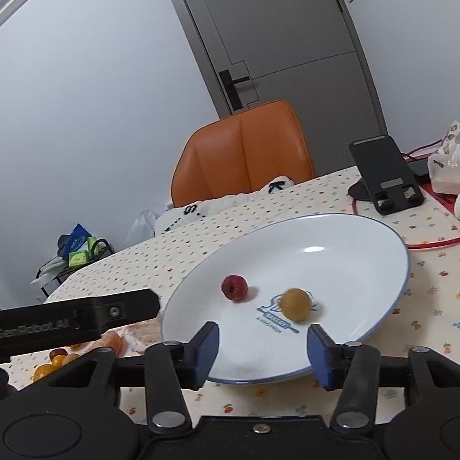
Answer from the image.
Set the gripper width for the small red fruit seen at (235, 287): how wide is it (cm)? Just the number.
2.5
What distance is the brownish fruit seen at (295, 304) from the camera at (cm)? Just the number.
23.4
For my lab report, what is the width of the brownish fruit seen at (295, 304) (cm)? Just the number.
2.5
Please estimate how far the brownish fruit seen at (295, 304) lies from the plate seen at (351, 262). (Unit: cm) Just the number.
7.4
